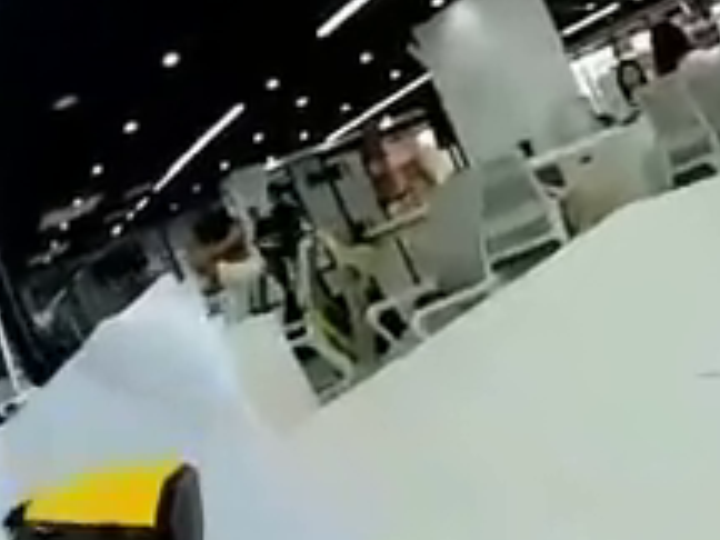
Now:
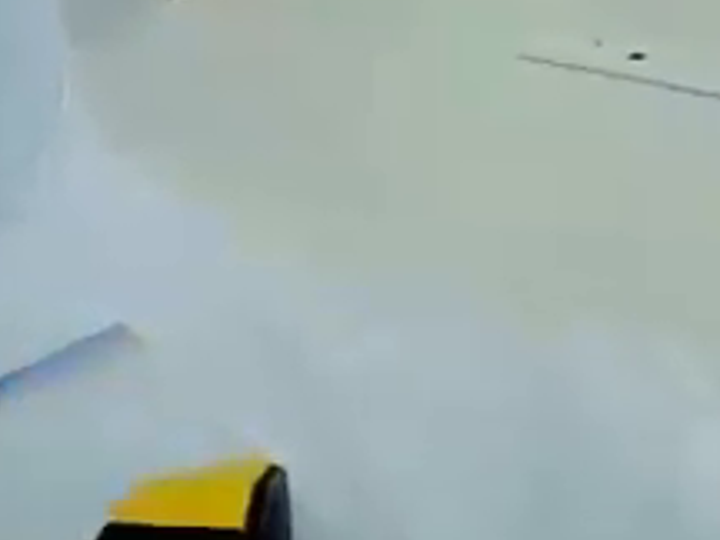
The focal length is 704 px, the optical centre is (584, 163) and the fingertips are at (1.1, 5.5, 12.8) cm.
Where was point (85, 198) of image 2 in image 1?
out of view
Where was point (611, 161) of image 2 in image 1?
out of view
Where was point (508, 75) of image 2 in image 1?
[698, 397]
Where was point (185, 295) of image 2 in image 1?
out of view
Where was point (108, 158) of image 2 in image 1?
out of view
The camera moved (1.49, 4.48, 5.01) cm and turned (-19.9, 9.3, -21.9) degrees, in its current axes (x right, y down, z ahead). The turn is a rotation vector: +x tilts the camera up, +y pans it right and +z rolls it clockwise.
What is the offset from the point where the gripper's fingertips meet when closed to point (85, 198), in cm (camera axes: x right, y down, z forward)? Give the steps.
In image 1: out of view, so can't triangulate
Depth: about 22.7 cm
Right of the camera: about -19.8 cm
Down from the camera: about 1.4 cm
Offset = (right, down, depth) - fingertips = (-19.8, 1.4, 22.7) - (1.1, 5.5, 12.8) = (-20.9, -4.1, 9.9) cm
Is that point where the fingertips would close? no
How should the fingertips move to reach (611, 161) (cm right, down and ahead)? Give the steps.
In image 1: out of view, so can't triangulate
Depth: about 25.6 cm
Right of the camera = (x - centre x) * depth / focal length = (611 - 584) * 25.6 / 704 = 1.0 cm
Down from the camera = (y - centre y) * depth / focal length = (161 - 163) * 25.6 / 704 = -0.1 cm
Offset = (right, down, depth) - fingertips = (1.0, -0.1, 25.6) - (1.1, 5.5, 12.8) = (-0.1, -5.6, 12.8) cm
Is that point where the fingertips would close? no
